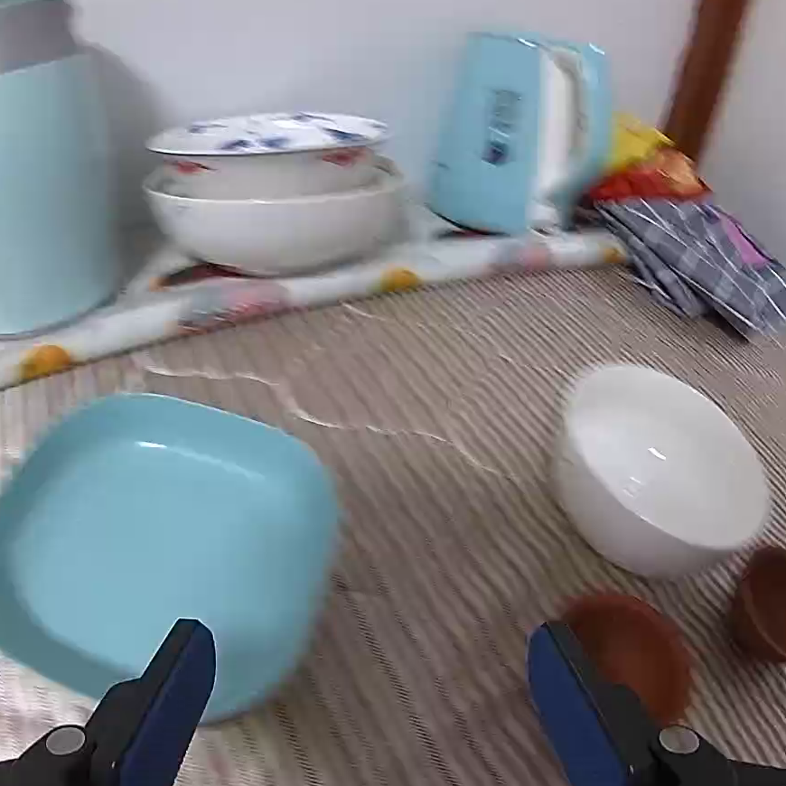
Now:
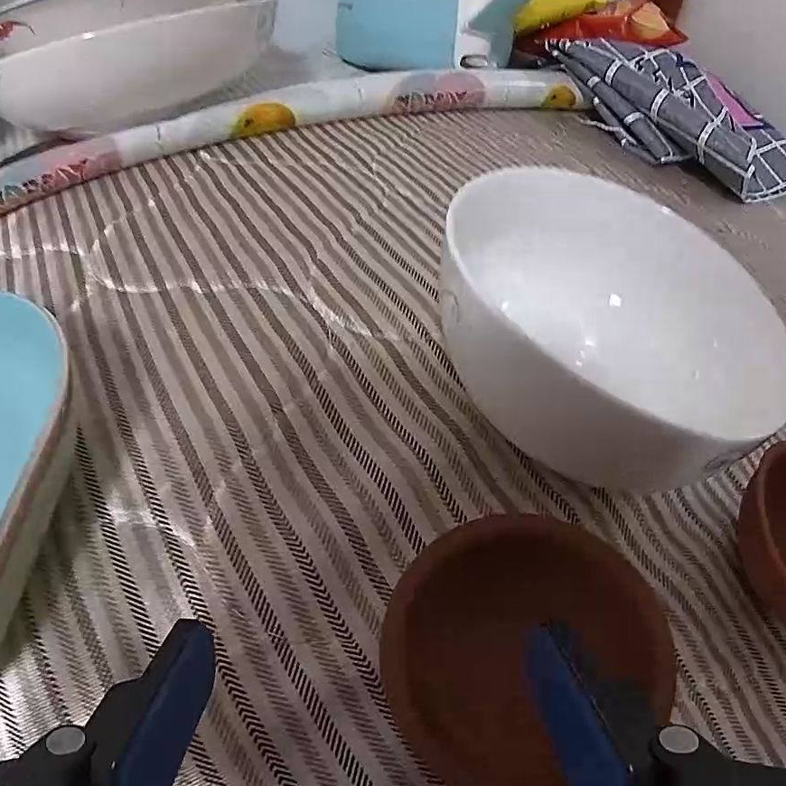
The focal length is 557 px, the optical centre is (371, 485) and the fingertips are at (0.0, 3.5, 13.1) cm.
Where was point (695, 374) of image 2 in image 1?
[703, 502]
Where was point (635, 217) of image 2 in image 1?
[671, 396]
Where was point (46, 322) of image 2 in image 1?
[302, 448]
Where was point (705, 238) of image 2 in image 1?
[713, 406]
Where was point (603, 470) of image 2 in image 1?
[649, 566]
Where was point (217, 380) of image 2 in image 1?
[402, 501]
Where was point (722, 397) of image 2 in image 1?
[719, 518]
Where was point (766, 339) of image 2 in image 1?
[750, 476]
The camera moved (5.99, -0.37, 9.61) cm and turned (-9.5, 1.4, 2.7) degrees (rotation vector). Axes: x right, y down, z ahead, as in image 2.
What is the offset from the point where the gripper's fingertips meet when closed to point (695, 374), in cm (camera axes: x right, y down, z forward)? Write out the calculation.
Match in image 1: (703, 502)
Lens distortion: too large to triangulate
Depth ≈ 16.8 cm
Right of the camera ≈ 11.3 cm
Down from the camera ≈ -3.9 cm
From the fingertips = (right, down, depth) − fingertips = (11.3, -3.9, 16.8) − (0.0, 3.5, 13.1) = (11.3, -7.4, 3.7) cm
Would closing now pinch that exact spot? no
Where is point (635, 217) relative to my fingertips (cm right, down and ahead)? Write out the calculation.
Match in image 1: (671, 396)
Lens distortion: too large to triangulate
Depth ≈ 17.5 cm
Right of the camera ≈ 10.0 cm
Down from the camera ≈ -10.1 cm
From the fingertips = (right, down, depth) − fingertips = (10.0, -10.1, 17.5) − (0.0, 3.5, 13.1) = (10.0, -13.6, 4.4) cm
Would closing now pinch that exact spot? no
